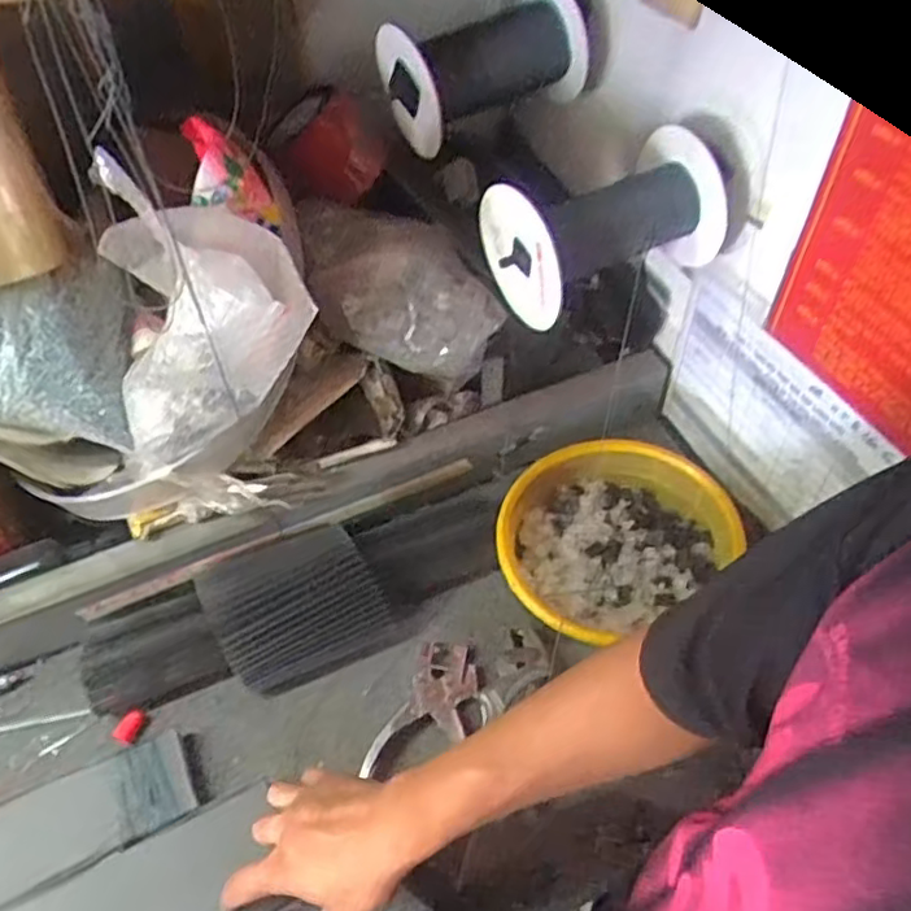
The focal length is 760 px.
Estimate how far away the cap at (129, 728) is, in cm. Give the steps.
Edge pixels: (141, 710), (118, 743)
Real size: about 3.8 cm
Size in the image = sqrt((141 - 118)^2 + (743 - 710)^2) = 40 px
Distance = focal length * real size / size in the image = 760 * 3.8 / 40 = 72.2 cm
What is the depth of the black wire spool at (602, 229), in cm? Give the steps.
Edge pixels: (487, 268), (724, 187)
Real size: about 24.0 cm
Size in the image = sqrt((724 - 487)^2 + (268 - 187)^2) = 250 px
Distance = focal length * real size / size in the image = 760 * 24.0 / 250 = 73.0 cm
